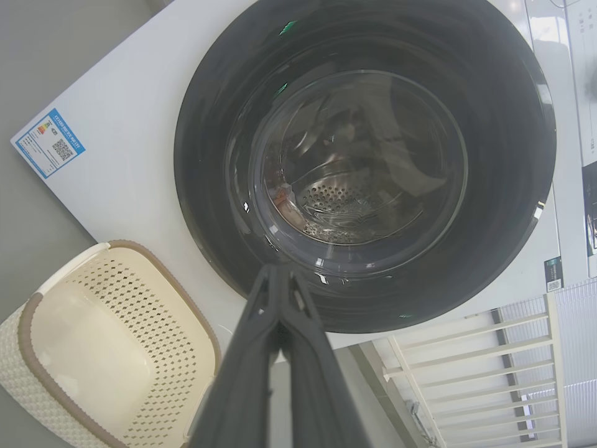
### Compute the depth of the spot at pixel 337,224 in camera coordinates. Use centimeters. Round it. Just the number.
49

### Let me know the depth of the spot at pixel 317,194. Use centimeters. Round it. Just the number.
47

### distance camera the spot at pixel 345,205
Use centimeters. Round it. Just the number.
47

